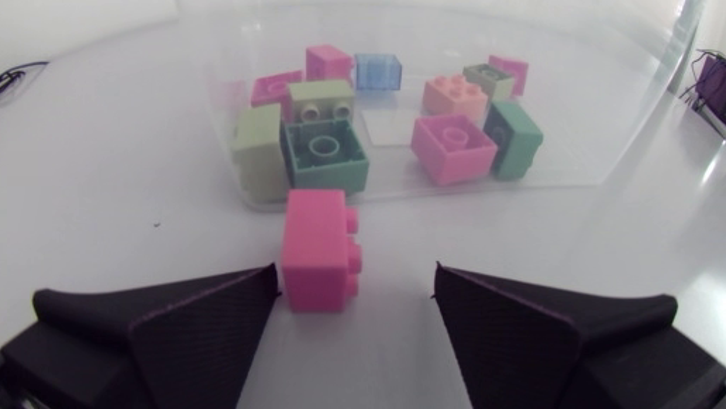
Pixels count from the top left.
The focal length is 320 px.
1. Determine whether the surface at [327, 222] is located at a distance greater than 1.7 inches from the camera.
Yes
2. Point to a pink duplo brick, then give the depth in inches.
[316, 248], 3.6 inches
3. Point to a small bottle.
Small bottle not visible
